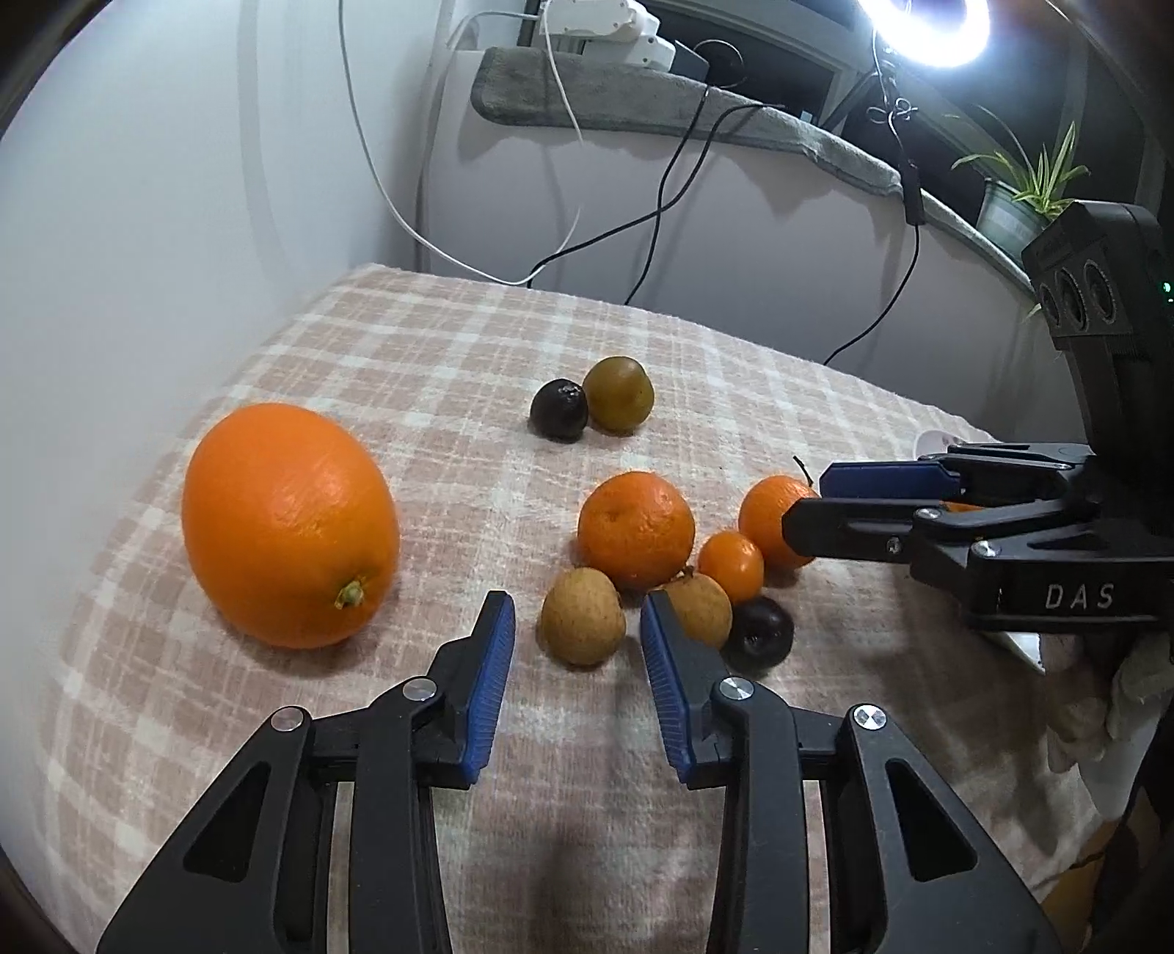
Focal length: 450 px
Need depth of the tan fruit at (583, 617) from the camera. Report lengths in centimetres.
12.3
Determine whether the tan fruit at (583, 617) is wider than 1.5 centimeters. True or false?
true
